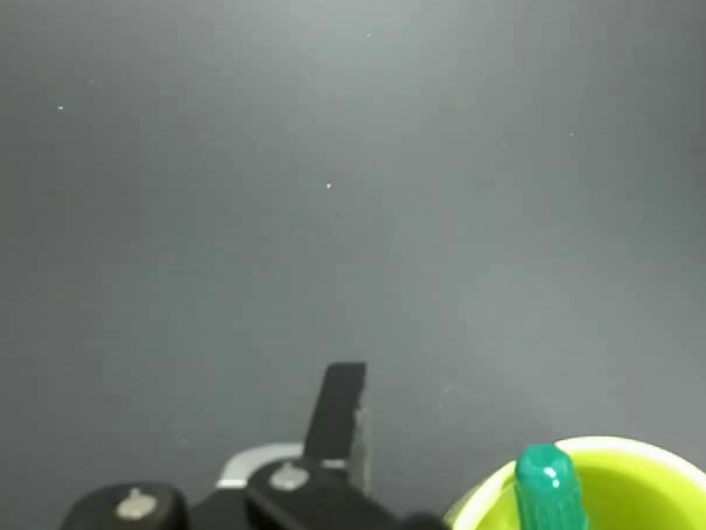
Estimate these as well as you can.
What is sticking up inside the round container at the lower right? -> A green object with a rounded tip
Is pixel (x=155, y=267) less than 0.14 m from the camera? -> no
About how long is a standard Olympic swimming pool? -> An Olympic swimming pool is 50 metres long.
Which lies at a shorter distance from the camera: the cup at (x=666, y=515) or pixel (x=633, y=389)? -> The closer one is the cup at (x=666, y=515).
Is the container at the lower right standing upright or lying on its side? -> Upright
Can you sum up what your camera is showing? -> A mostly bare dark grey surface, with part of a black gripper at the bottom and a yellow-green cup holding a green object at the lower right.
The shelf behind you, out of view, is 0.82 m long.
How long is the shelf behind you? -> The shelf behind me is 0.82 m long.
